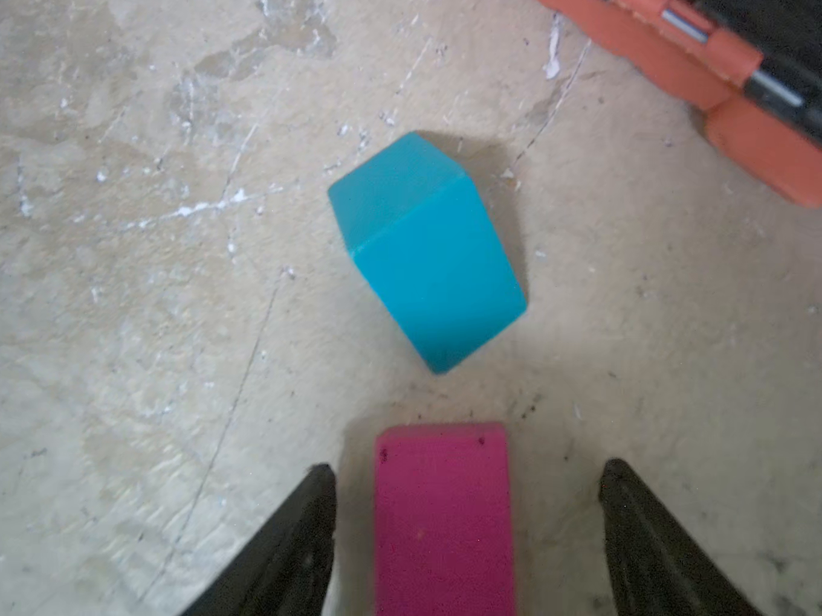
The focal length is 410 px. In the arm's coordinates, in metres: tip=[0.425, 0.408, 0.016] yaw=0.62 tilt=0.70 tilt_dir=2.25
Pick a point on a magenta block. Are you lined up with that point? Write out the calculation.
Magenta block: at (443, 561)
Spot straight below the gripper: (460, 490)
Offset right in the picture ≈ -0.003 m
Offset up in the picture ≈ -0.010 m
Picture right, in the arm's axes = (cos(yaw), sin(yaw)) = (cos(0.62), sin(0.62)) = (0.814, 0.581)
Picture up, in the arm's axes = (-sin(yaw), cos(yaw)) = (-0.581, 0.814)
Move = offset right × picture right + offset up × picture up = -0.003 × (0.814, 0.581) + (-0.010) × (-0.581, 0.814) = (0.003, -0.010) m
Target = tip + move = (0.425, 0.408) + (0.003, -0.010) = (0.428, 0.398) m
Distance to move = √(0.003² + (-0.010)²) = 0.010 m
Lined up (within 0.02 m)? 0.010 < 0.02, so yes
